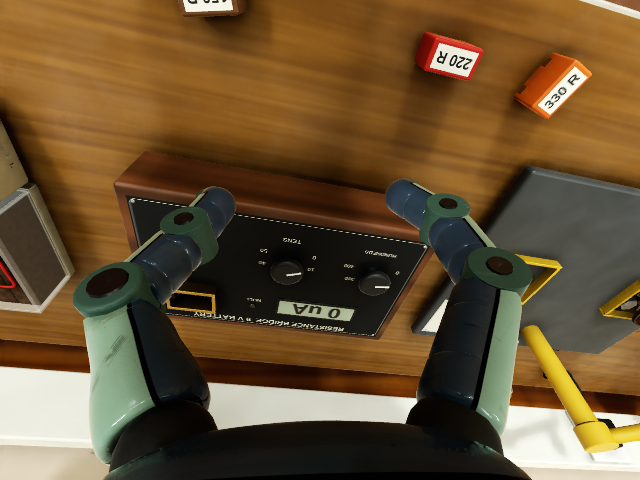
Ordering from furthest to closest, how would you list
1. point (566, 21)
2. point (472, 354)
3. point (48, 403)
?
point (48, 403), point (566, 21), point (472, 354)

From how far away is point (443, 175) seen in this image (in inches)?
12.87

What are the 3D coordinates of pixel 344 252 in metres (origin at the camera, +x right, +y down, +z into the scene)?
(0.024, 0.012, 0.303)

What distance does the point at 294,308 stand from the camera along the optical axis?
0.36 meters

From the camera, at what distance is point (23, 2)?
0.23m

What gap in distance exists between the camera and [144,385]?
0.138 feet

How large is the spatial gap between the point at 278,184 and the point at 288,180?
1.4 cm

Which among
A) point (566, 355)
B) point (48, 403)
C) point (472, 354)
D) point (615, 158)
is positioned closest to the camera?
point (472, 354)

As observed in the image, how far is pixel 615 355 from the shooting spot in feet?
1.94

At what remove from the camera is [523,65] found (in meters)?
0.26

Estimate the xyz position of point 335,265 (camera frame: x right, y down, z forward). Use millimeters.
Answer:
(16, 26, 315)

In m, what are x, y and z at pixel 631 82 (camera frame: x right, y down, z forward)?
(0.277, -0.140, 0.269)

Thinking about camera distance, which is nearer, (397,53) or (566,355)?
(397,53)

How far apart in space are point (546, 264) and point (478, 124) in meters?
0.21

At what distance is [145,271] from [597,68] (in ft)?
1.23

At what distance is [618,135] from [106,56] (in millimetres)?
478

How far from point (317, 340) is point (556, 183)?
1.350ft

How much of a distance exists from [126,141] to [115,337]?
0.31 metres

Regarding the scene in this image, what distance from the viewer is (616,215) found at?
338mm

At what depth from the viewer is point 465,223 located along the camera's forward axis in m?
0.07

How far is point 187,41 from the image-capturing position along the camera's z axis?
244 mm

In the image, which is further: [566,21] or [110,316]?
[566,21]
